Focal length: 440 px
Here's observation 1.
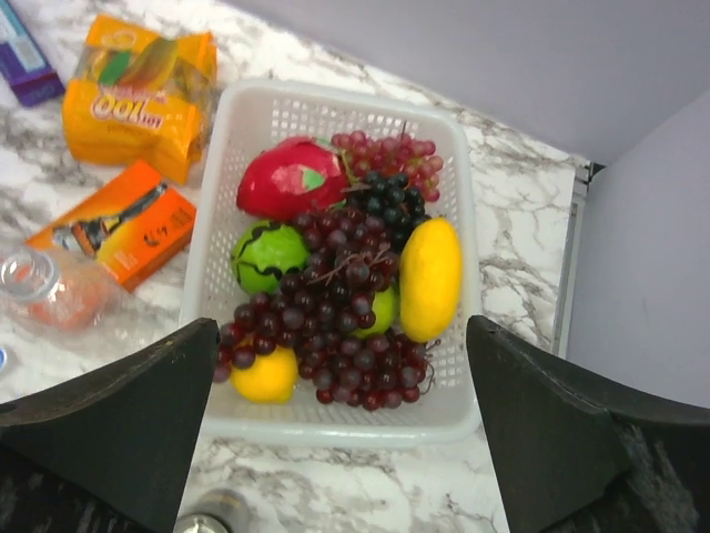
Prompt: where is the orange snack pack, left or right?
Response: Left

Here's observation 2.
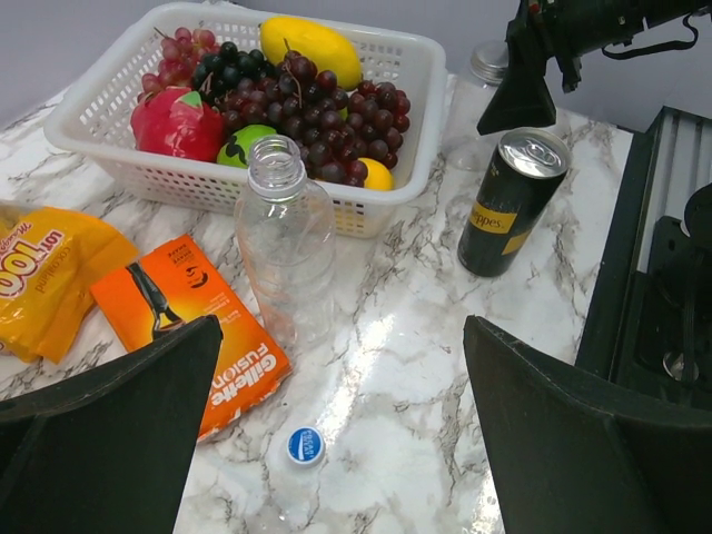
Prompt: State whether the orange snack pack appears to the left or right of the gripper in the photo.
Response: Left

